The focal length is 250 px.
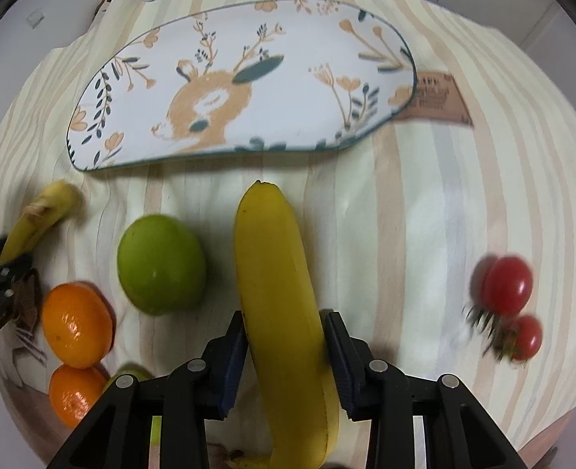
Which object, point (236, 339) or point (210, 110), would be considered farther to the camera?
point (210, 110)

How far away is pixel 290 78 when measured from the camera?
0.12 m

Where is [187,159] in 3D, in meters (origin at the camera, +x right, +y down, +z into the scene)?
(-0.055, -0.042, 0.124)

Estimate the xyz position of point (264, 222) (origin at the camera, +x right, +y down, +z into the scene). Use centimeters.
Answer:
(-0.9, -0.5, 9.5)

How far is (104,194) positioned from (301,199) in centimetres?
11.9

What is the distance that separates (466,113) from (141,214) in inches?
7.10

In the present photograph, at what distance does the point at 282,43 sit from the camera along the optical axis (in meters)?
0.12

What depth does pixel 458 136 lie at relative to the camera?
0.297ft

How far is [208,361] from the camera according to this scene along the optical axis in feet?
0.24

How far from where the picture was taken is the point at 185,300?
0.10 meters

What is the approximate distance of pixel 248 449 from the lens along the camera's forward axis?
10.3 cm

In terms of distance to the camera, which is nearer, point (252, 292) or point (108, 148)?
point (252, 292)

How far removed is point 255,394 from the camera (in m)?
0.11

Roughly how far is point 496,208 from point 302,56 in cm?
13.1

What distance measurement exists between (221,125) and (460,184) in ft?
0.39

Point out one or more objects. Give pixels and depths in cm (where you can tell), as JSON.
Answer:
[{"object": "striped cloth", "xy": [468, 223], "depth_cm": 8.9}, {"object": "deer-patterned oval plate", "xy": [248, 83], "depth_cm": 12.2}, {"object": "brown label", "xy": [440, 99]}, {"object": "green fruit", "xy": [160, 269], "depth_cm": 9.0}]

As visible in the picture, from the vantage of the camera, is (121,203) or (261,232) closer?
(261,232)

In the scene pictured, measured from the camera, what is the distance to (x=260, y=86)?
0.12m
